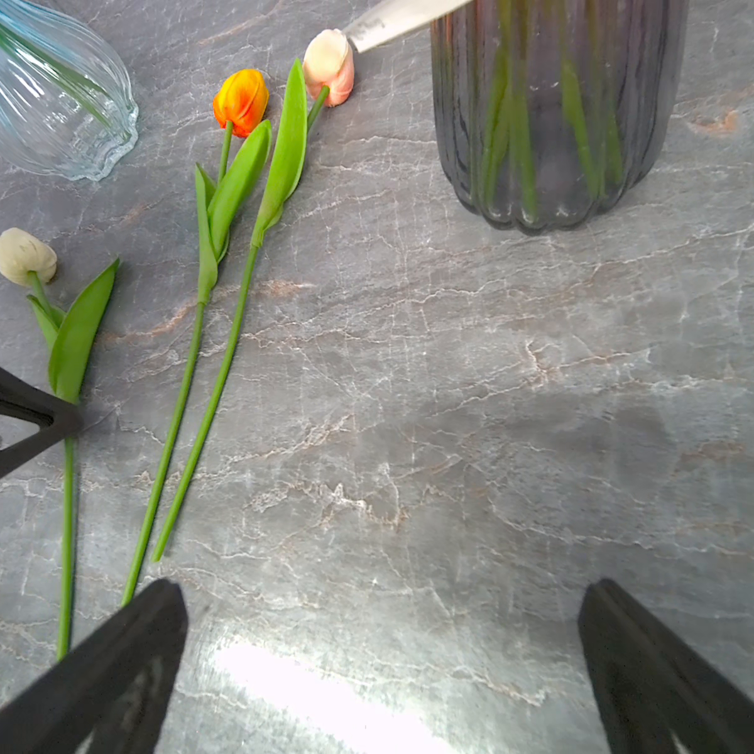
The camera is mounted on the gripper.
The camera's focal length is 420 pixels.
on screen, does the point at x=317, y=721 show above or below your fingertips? below
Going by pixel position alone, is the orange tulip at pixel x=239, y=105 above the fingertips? yep
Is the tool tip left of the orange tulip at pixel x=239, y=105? nope
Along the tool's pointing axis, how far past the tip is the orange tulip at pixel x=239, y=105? 10.8 inches
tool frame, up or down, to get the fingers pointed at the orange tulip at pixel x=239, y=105 up
